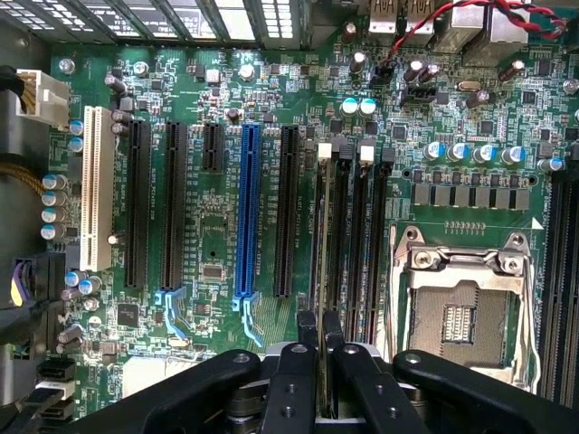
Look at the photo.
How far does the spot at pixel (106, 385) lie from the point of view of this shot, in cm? It's about 20.1 cm away.
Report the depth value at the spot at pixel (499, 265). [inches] Close to 7.2 in.
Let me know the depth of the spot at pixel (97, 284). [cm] That's 19.6 cm.
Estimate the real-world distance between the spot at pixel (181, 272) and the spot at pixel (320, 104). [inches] Somewhere around 4.7 in.
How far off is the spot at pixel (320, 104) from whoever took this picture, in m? I'd estimate 0.190 m.
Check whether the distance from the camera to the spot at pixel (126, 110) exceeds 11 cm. yes
